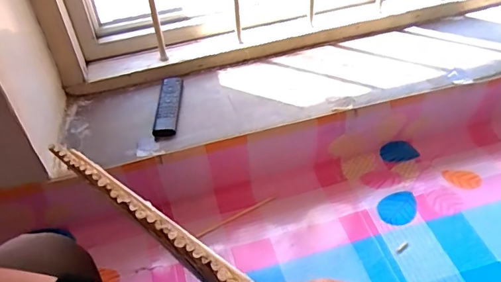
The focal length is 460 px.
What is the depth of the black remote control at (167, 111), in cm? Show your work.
Edge pixels: (172, 77), (162, 137)
True span parallel to the image plane ≈ 12.2 cm
Span in the image = √((172 − 162)² + (137 − 77)²) = 61 px
Distance = focal length × true span ÷ span in the image = 460 × 12.2 ÷ 61 = 92.0 cm
